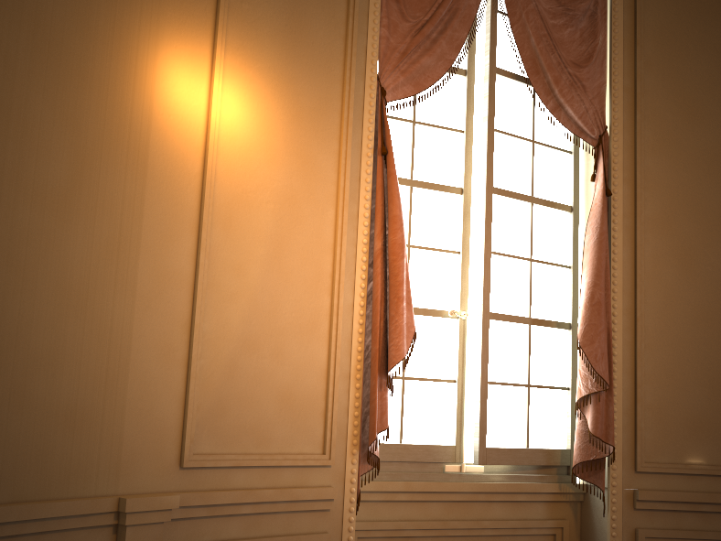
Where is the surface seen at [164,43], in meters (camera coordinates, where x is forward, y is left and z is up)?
(2.91, 0.70, 0.81)

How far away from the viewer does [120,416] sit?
8.73 feet

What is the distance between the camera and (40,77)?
249 centimetres

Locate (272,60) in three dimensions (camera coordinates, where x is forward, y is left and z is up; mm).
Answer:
(3304, 357, 847)

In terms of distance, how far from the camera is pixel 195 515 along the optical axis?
284 cm

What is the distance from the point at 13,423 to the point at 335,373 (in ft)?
4.36

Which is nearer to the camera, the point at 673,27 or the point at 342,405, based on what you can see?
the point at 342,405

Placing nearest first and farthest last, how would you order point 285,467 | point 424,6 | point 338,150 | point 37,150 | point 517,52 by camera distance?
point 37,150
point 285,467
point 338,150
point 424,6
point 517,52

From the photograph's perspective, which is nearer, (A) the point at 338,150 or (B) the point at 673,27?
(A) the point at 338,150

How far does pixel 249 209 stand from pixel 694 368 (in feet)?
7.74

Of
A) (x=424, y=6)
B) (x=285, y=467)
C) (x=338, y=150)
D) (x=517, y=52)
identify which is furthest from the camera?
(x=517, y=52)

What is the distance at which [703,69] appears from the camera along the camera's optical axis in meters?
4.26

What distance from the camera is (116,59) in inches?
108

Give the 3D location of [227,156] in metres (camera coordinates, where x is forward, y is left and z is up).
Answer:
(3.10, 0.51, 0.44)

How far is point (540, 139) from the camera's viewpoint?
13.9 ft

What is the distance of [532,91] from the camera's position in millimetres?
4234

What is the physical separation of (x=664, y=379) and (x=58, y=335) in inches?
112

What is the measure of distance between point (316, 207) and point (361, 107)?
1.75 ft

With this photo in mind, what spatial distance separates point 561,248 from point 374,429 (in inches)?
60.6

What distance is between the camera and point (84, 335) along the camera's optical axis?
2.58 m

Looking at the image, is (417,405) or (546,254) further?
(546,254)

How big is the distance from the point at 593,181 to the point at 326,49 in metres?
1.54

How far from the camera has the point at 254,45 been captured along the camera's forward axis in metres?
3.25
